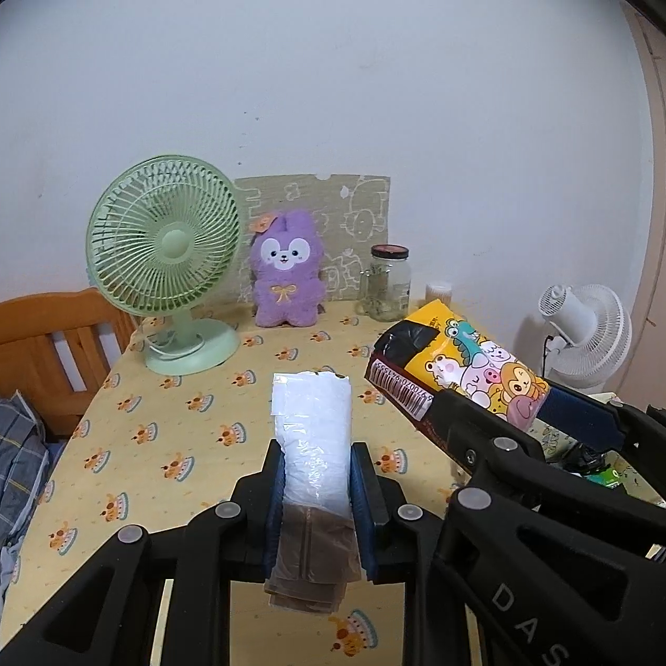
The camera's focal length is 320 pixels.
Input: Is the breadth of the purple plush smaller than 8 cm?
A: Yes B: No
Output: B
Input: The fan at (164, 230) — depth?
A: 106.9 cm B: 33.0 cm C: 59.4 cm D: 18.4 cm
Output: B
